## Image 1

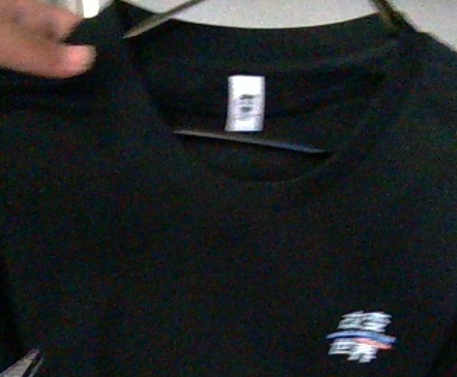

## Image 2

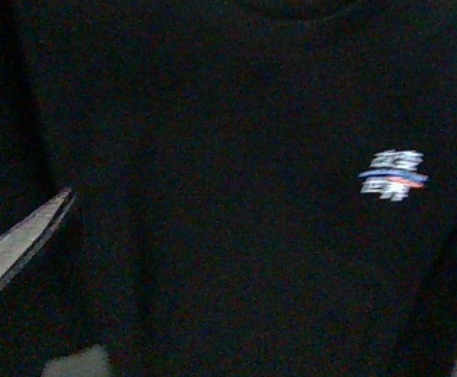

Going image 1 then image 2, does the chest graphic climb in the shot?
Yes.
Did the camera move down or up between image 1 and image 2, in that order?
Down.
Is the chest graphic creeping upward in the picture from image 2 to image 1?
No.
